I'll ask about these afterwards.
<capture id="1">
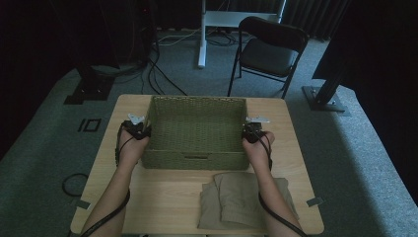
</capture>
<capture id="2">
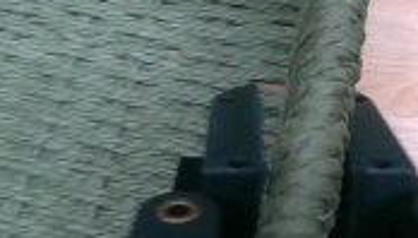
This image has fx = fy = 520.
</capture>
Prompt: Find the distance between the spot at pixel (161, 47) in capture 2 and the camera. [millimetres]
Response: ~203 mm.

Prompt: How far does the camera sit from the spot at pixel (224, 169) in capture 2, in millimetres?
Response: ~80 mm.

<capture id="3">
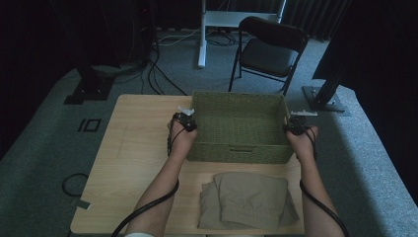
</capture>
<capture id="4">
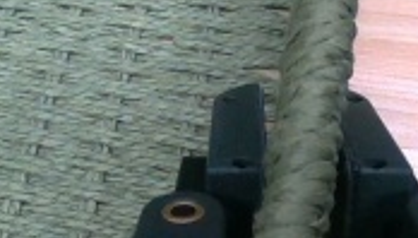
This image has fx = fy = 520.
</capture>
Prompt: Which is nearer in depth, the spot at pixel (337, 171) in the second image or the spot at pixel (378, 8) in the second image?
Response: The spot at pixel (337, 171) in the second image.

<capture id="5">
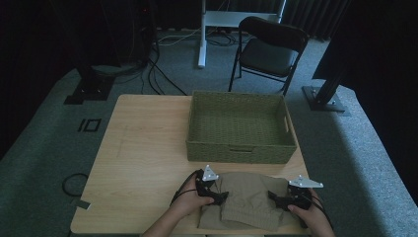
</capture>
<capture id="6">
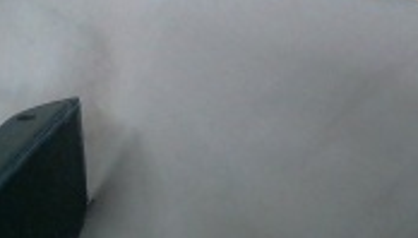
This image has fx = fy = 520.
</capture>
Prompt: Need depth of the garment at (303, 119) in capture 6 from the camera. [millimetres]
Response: ~87 mm.

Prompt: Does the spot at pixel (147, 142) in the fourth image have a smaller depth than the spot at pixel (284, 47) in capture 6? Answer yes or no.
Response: No.

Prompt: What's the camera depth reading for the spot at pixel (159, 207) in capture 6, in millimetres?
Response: ~88 mm.

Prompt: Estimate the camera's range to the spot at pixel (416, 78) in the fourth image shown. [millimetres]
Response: ~199 mm.

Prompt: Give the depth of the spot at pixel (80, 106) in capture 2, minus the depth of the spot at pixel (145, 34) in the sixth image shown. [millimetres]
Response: 84 mm.

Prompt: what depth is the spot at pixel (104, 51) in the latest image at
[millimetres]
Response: ~109 mm.

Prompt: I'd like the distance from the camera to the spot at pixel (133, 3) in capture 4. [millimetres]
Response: ~210 mm.

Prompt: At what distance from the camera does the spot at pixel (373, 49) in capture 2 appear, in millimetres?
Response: ~209 mm.

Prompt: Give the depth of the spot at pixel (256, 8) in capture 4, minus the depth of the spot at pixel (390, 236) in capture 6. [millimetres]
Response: 136 mm.

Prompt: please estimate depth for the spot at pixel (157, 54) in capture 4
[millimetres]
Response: ~200 mm.

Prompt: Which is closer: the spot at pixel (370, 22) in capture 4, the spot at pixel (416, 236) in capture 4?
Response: The spot at pixel (416, 236) in capture 4.

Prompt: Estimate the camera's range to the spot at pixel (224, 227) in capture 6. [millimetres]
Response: ~83 mm.

